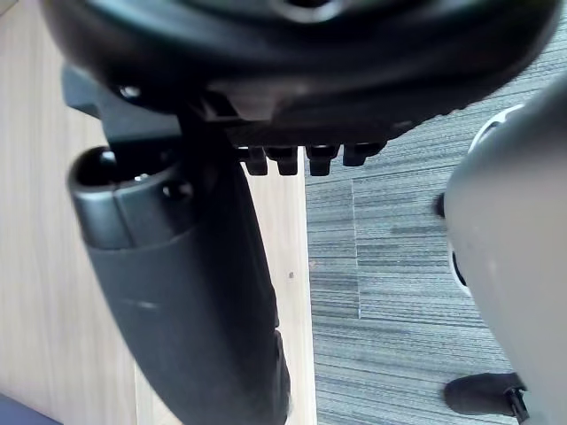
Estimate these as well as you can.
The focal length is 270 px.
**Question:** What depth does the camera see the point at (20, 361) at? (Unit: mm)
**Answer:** 331

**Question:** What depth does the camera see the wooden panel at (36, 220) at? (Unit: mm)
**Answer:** 318

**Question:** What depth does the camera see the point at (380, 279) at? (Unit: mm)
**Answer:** 590

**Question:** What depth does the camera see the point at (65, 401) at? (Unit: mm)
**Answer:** 287

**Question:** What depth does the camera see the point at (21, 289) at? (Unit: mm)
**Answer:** 331

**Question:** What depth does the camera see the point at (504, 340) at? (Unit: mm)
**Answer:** 150

